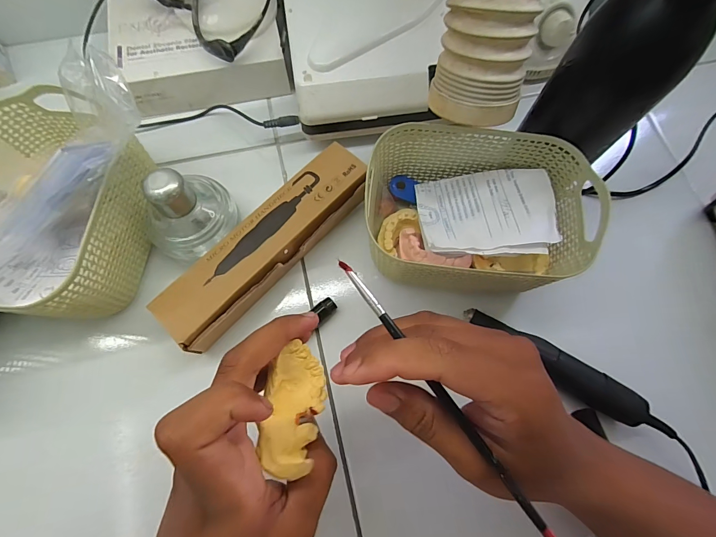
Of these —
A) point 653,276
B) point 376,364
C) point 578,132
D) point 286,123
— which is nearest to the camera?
point 376,364

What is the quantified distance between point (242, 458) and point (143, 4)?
0.439 meters

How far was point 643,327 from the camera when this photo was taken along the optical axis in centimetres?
41.6

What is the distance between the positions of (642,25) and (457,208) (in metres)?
0.157

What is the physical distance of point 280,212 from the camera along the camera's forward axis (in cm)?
30.2

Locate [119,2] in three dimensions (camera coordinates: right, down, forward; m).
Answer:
(-0.242, -0.270, 0.357)

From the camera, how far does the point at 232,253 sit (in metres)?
0.290

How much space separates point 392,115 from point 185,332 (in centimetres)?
26.1

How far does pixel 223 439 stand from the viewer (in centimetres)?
14.1

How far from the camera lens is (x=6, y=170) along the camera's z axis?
0.294 m

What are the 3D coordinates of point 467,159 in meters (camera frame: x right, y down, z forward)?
(0.097, -0.097, 0.309)

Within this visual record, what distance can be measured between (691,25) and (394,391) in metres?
0.265

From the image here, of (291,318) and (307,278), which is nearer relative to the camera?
(291,318)

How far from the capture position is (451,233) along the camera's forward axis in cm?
27.8

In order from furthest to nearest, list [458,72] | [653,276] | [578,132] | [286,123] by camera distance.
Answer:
[653,276], [286,123], [578,132], [458,72]

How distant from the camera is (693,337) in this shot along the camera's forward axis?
370mm

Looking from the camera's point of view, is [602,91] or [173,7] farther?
[173,7]

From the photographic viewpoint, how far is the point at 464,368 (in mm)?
148

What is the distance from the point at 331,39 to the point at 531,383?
32.8 centimetres

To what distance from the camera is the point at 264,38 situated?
34.9 centimetres

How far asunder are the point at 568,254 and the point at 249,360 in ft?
0.823

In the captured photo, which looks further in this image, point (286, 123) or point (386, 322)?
point (286, 123)

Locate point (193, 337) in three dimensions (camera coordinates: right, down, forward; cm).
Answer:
(-12.6, 5.3, 27.0)
